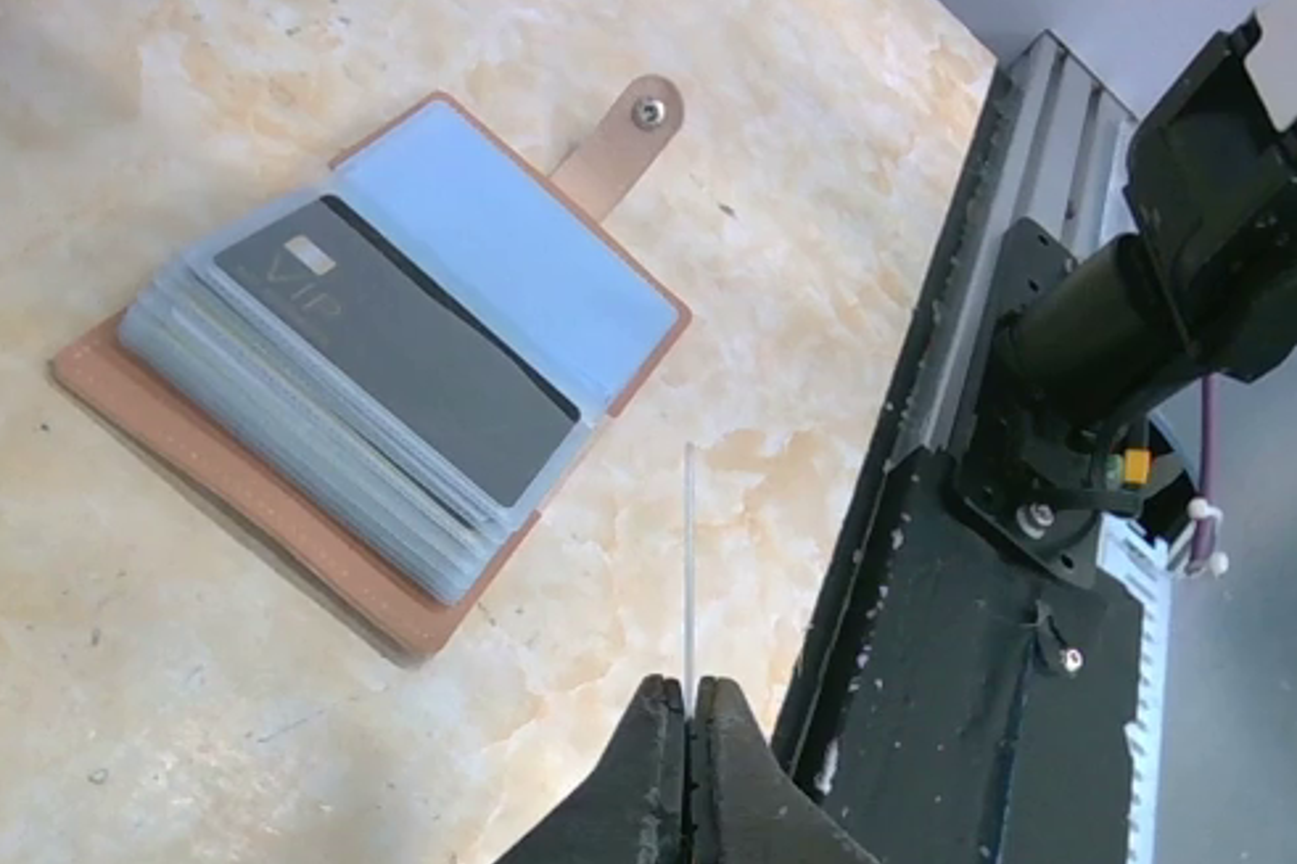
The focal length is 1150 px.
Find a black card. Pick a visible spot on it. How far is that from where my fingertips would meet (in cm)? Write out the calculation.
Where the fingertips would meet: pixel (689, 706), depth ≈ 14.9 cm
Black card: pixel (318, 265), depth ≈ 27.0 cm
Ahead = object depth − fingertip depth = 27.0 − 14.9 = 12.1 cm
Right of the fingertips ≈ -8.8 cm
Down from the fingertips ≈ -8.9 cm
Distance = √(ahead² + right² + down²) = √(12.1² + (-8.8)² + (-8.9)²) = 17.4 cm
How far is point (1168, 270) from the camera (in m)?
0.38
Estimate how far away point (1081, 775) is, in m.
0.37
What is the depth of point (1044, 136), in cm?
60.4
